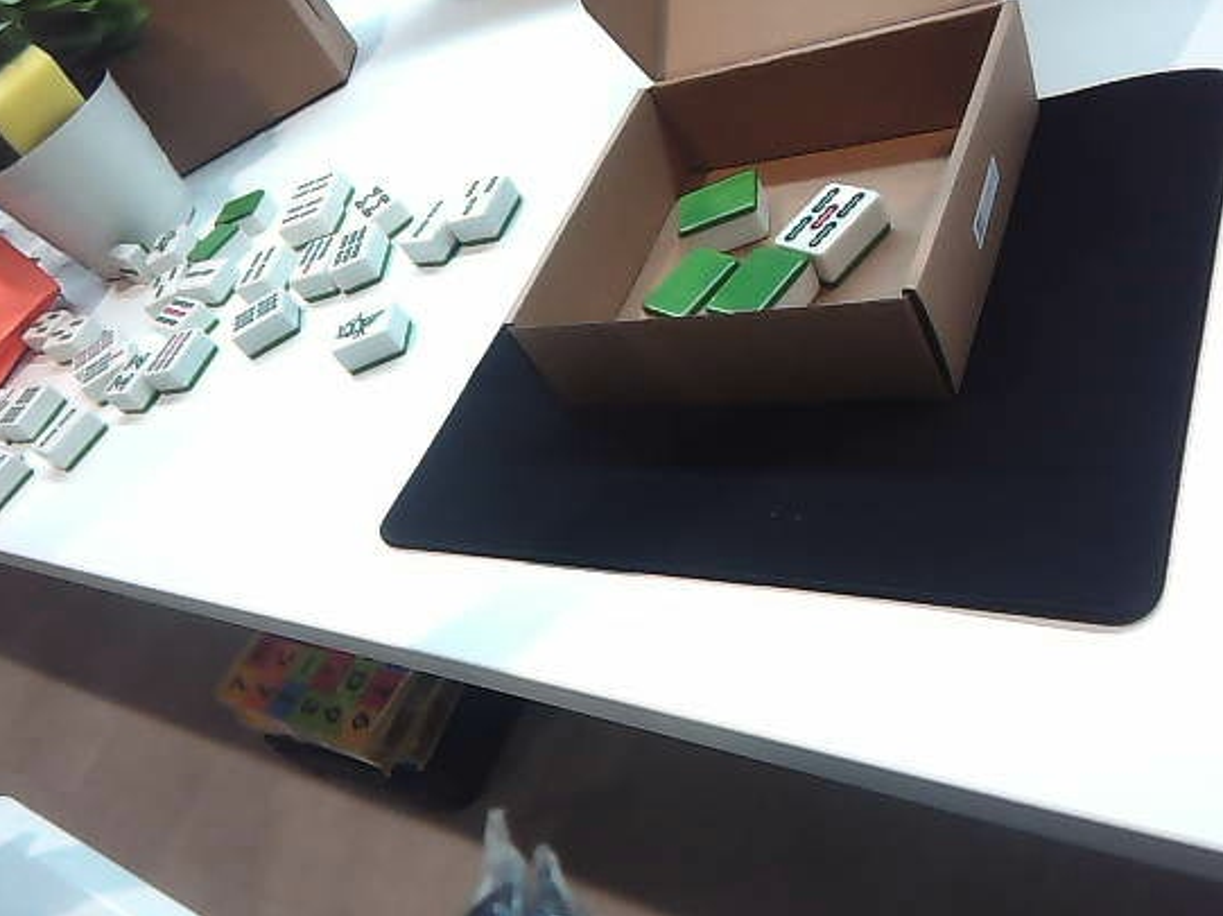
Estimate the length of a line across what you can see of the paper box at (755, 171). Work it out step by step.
Real size ≈ 20.8 cm
Endpoints: (593, 171), (1018, 171)
Apparent size = 1018 - 593 = 425 px
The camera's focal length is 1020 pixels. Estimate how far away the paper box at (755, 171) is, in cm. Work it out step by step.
Depth = focal length × real size / apparent size = 1020 × 20.8 / 425 = 49.9 cm
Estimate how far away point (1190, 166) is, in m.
0.428
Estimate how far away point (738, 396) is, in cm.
46.2
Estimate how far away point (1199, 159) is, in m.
0.429
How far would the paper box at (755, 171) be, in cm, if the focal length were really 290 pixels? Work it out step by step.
Depth = focal length × real size / apparent size = 290 × 20.8 / 425 = 14.2 cm
